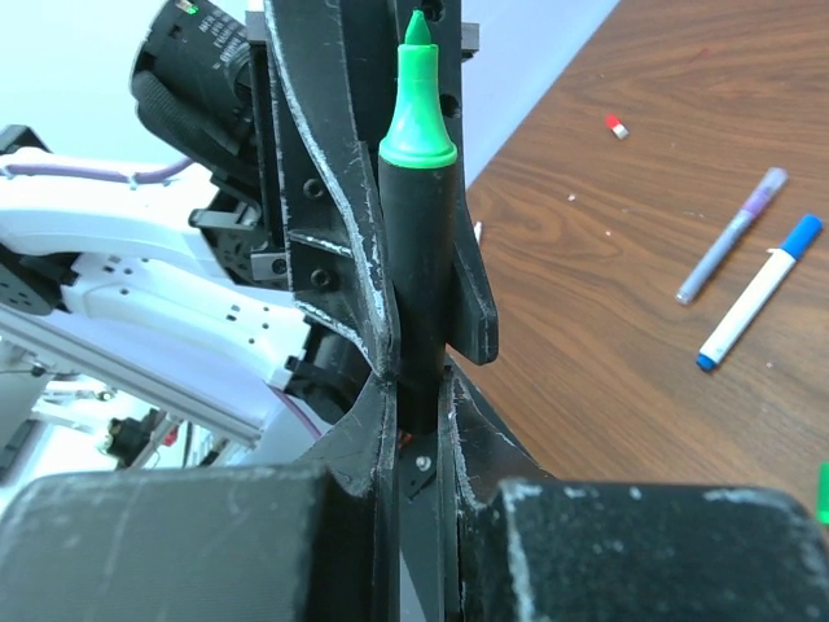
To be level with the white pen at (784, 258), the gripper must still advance 6.4 inches.
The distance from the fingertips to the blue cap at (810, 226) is 12.8 inches.
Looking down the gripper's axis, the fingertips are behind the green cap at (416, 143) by 0.4 inches.
